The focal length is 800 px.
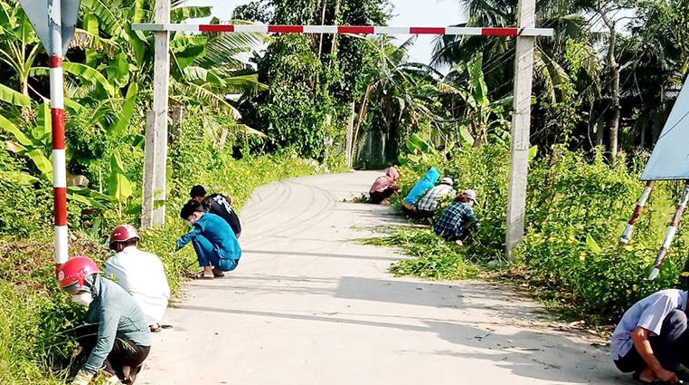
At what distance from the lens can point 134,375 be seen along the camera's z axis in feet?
19.3

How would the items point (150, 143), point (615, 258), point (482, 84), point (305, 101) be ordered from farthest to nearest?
point (305, 101), point (482, 84), point (150, 143), point (615, 258)

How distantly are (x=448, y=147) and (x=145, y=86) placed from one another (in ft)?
30.0

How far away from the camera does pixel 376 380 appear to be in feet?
20.1

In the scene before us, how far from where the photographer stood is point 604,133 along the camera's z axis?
39.4 metres

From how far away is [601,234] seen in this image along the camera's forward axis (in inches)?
369

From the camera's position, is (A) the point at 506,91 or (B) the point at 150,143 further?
(A) the point at 506,91

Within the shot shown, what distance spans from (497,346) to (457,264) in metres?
3.98

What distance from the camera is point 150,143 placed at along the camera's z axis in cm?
1087

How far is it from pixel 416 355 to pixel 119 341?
2.51 metres

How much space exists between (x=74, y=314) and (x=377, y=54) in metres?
31.4

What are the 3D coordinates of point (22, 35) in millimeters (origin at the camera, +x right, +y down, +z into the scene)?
(-5291, -2571, 13294)

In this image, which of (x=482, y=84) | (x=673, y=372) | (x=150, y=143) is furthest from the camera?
(x=482, y=84)

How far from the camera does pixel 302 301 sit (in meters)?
9.06

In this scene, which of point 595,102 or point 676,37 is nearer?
point 676,37

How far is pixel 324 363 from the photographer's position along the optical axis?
656cm

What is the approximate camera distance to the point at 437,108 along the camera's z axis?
1518 inches

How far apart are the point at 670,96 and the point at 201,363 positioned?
29.9 meters

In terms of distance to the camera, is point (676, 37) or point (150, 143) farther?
point (150, 143)

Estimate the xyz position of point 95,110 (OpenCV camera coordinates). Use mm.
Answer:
(-4044, -1338, 13122)

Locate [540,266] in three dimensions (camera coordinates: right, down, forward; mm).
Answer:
(2454, 930, 9945)

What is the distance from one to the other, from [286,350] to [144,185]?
4.77m

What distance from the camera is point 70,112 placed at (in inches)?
539
